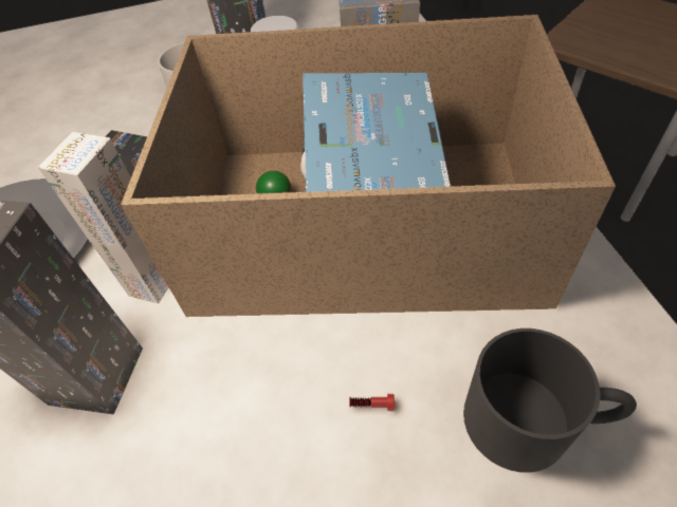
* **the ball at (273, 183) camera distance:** 59.7 centimeters
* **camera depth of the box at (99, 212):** 44.0 centimeters
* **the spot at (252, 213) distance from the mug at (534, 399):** 29.5 centimeters
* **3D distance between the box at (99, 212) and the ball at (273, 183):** 20.8 centimeters
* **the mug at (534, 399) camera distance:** 45.4 centimeters
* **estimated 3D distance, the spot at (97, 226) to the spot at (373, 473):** 32.4 centimeters
